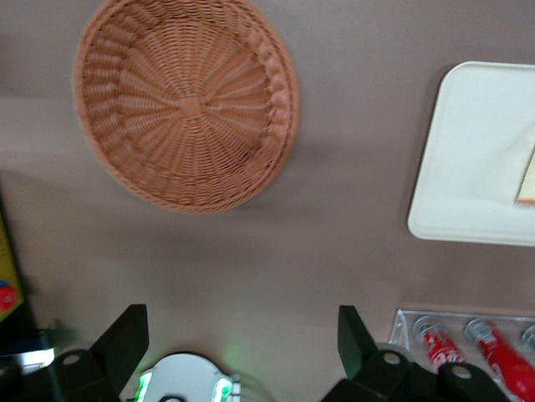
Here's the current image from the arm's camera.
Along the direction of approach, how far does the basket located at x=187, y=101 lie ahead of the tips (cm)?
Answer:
32.7
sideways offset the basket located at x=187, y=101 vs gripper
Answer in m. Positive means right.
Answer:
-0.103
